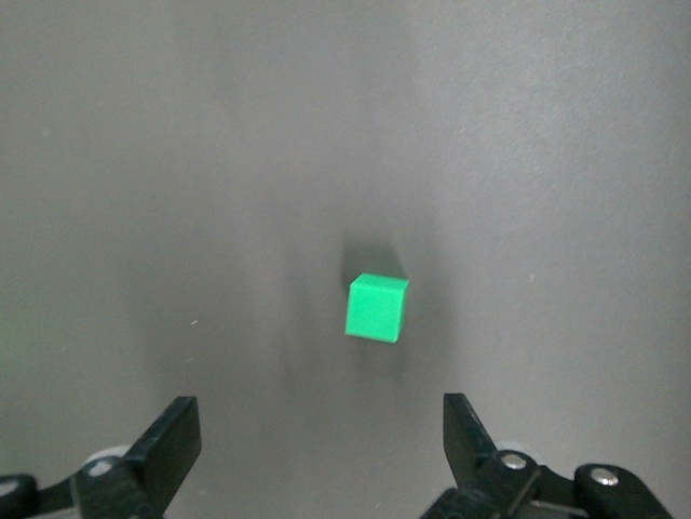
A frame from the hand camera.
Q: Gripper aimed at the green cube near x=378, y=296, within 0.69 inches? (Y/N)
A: N
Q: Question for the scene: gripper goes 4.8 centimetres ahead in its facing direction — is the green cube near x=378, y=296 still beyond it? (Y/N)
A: Y
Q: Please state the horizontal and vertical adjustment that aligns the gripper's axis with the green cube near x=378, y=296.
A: right by 1.2 inches; up by 1.2 inches
